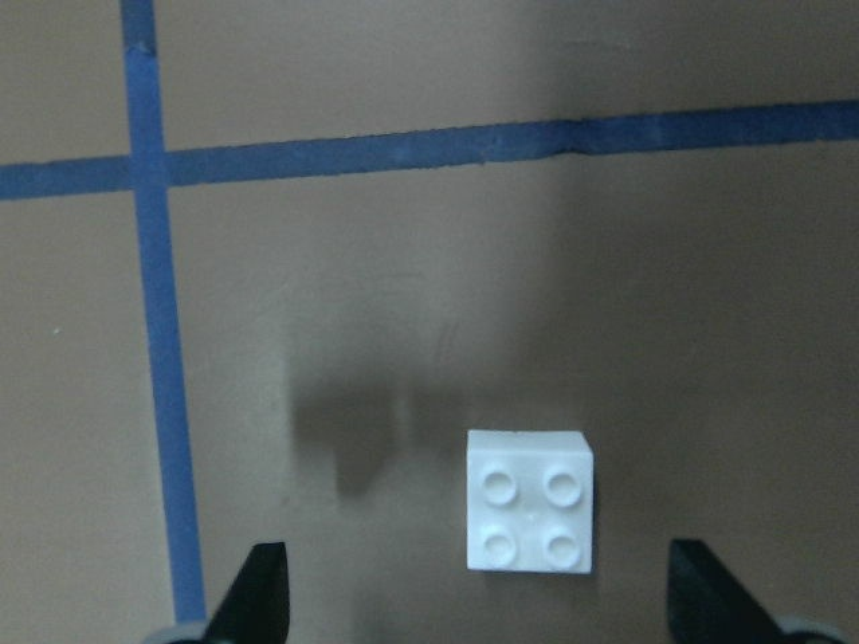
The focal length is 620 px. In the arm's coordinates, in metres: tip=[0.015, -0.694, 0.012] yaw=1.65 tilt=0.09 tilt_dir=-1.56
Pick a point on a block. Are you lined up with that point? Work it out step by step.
Block: at (529, 476)
Spot straight below the gripper: (481, 543)
Error right in the picture ≈ 0.012 m
Error up in the picture ≈ 0.018 m
Picture right, in the arm's axes = (cos(yaw), sin(yaw)) = (cos(1.65), sin(1.65)) = (-0.079, 0.997)
Picture up, in the arm's axes = (-sin(yaw), cos(yaw)) = (-0.997, -0.079)
Move = error right * picture right + error up * picture up = 0.012 * (-0.079, 0.997) + 0.018 * (-0.997, -0.079) = (-0.019, 0.011) m
New position = tip + move = (0.015, -0.694) + (-0.019, 0.011) = (-0.004, -0.683) m
Length of the move = sqrt((-0.019)^2 + 0.011^2) = 0.022 m
Lined up (within 0.02 m)? 0.022 >= 0.02, so no
